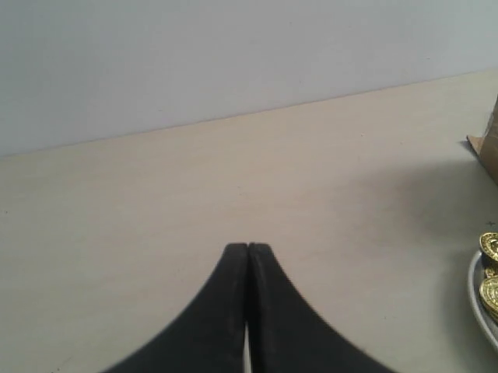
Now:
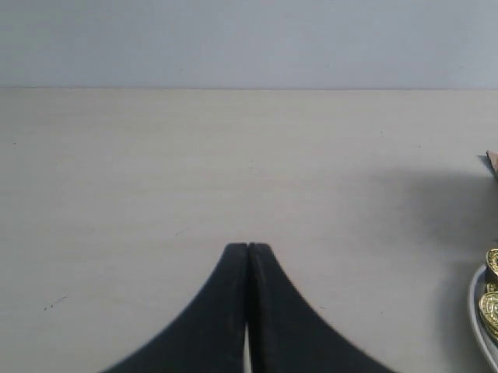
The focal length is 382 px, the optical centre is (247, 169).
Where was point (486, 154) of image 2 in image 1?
[466, 138]
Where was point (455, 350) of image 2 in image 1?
[463, 342]
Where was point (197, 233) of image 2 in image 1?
[194, 268]
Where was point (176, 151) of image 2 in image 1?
[164, 189]
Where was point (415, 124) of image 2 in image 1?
[394, 122]
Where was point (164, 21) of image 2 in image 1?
[135, 66]
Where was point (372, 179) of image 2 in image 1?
[359, 184]
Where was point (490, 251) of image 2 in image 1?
[483, 236]
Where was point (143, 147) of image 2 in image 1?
[132, 191]
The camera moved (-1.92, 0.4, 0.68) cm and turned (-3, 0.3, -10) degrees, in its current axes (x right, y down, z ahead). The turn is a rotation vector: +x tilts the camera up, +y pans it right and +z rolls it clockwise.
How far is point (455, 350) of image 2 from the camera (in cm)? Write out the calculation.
In image 1: (463, 342)
Lens distortion: small
Without the rotation = (463, 342) rotated by (3, -0.3, 10) degrees = (425, 352)
Parallax in x = 425 − 455 = -30 px
Pixels from centre = 425 − 247 = 178 px
Depth = (focal length × move right − pixels from centre × move ahead) ÷ parallax = (382 × (-1.92) − 178 × 0.68) ÷ (-30) = (-733.44 − 121.04) ÷ (-30) = -854.48 ÷ (-30) = 28.5 cm
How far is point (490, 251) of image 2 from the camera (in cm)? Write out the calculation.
In image 1: (483, 236)
Lens distortion: small
Without the rotation = (483, 236) rotated by (3, -0.3, 10) degrees = (465, 255)
Parallax in x = 465 − 490 = -25 px
Pixels from centre = 465 − 247 = 218 px
Depth = (focal length × move right − pixels from centre × move ahead) ÷ parallax = (382 × (-1.92) − 218 × 0.68) ÷ (-25) = (-733.44 − 148.24) ÷ (-25) = -881.68 ÷ (-25) = 35.3 cm
